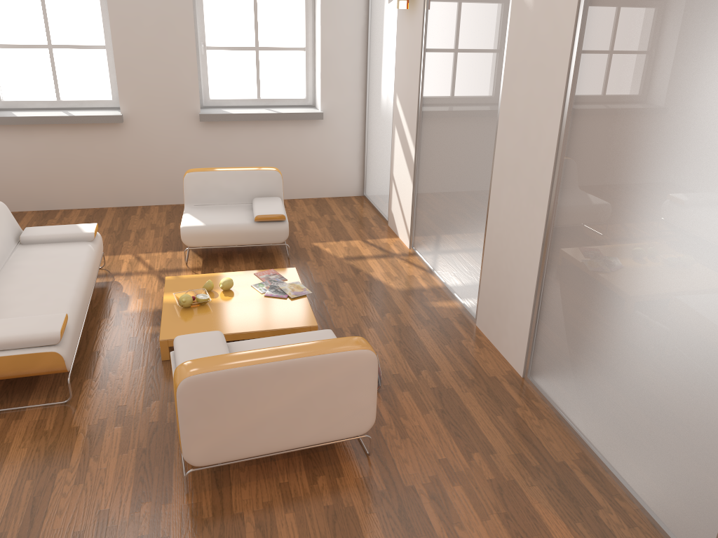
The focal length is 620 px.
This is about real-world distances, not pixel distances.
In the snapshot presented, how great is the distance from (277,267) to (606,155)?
3.11 metres

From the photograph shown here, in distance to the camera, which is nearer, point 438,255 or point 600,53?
point 600,53

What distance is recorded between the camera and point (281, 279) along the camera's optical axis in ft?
15.5

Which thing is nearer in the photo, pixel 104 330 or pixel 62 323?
pixel 62 323

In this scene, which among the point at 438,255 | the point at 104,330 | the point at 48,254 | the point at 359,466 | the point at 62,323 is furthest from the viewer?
the point at 438,255

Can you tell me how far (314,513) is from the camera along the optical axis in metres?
2.77

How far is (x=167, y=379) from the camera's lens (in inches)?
147

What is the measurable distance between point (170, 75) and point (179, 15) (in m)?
0.59

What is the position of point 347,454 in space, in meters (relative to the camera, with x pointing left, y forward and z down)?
(0.06, 3.14, 0.94)

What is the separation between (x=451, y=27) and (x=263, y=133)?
292 cm

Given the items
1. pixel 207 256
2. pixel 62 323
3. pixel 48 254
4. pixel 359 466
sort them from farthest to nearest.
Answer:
pixel 207 256 → pixel 48 254 → pixel 62 323 → pixel 359 466

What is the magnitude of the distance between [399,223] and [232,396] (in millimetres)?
3663

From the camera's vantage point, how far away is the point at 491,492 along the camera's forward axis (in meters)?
2.92

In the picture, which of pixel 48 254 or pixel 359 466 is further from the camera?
pixel 48 254

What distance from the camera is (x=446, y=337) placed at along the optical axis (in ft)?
14.1

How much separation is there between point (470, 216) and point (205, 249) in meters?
2.55

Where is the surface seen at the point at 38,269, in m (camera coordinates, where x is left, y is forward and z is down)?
(2.21, 4.29, 0.00)

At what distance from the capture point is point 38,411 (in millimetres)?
3410

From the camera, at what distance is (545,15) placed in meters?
3.29

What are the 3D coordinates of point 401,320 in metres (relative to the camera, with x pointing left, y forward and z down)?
(-0.31, 4.51, 0.37)

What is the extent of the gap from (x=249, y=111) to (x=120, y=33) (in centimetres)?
147

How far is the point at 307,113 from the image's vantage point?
6.84m

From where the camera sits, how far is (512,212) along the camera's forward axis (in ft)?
12.5
